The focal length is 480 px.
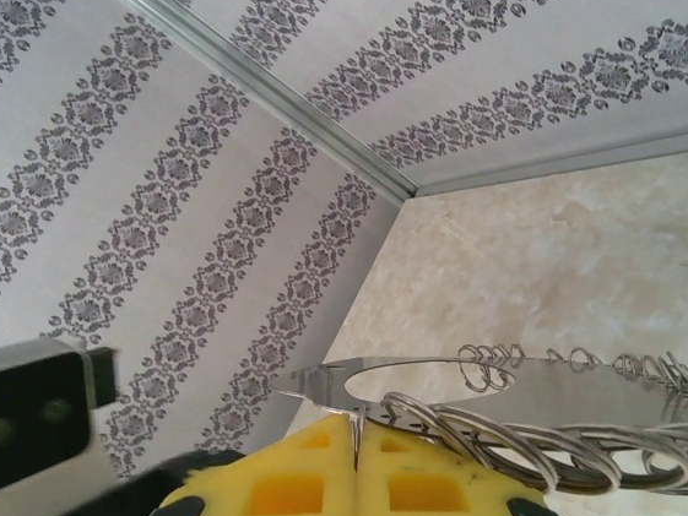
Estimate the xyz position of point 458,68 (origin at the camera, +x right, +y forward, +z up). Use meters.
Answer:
(0.128, 0.539, 0.214)

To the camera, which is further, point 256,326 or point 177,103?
point 256,326

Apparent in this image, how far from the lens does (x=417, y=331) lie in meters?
0.609

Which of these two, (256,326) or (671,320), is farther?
(256,326)

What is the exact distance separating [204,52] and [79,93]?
185mm

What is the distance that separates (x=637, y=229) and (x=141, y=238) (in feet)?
2.053

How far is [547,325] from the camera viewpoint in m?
0.446

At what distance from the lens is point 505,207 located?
0.594m

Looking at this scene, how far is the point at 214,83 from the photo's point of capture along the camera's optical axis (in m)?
0.747

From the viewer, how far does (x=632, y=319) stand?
378 mm

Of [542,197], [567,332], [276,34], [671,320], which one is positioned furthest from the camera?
[276,34]

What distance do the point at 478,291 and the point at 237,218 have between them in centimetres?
40.1

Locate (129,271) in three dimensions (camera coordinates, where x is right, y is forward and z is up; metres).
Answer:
(-0.310, 0.702, -0.020)

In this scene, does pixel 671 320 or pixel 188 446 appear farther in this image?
pixel 188 446

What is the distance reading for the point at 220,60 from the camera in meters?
0.732

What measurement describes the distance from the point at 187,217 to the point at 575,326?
0.557m

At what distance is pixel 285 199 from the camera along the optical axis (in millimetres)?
801

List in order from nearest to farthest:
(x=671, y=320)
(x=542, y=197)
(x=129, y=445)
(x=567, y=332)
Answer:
(x=671, y=320)
(x=567, y=332)
(x=542, y=197)
(x=129, y=445)

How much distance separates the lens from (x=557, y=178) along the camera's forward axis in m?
0.542

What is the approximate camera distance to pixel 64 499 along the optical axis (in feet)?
0.572

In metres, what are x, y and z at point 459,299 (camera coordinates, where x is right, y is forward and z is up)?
(0.138, 0.574, -0.050)

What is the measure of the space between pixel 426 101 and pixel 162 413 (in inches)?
23.06

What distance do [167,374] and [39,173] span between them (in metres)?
0.330
